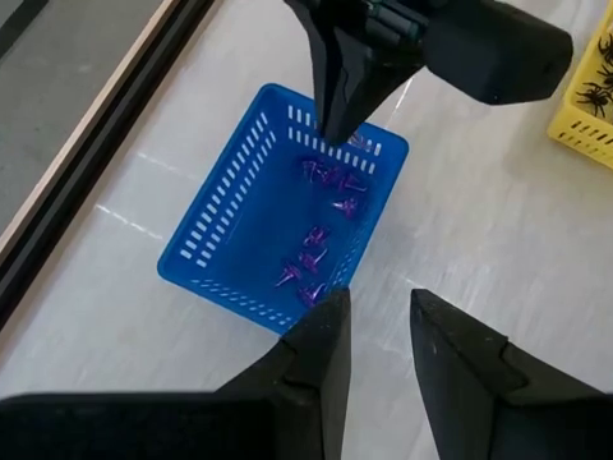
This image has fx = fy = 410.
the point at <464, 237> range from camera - 0.319 m
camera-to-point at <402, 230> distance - 0.323 m
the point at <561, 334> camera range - 0.295 m
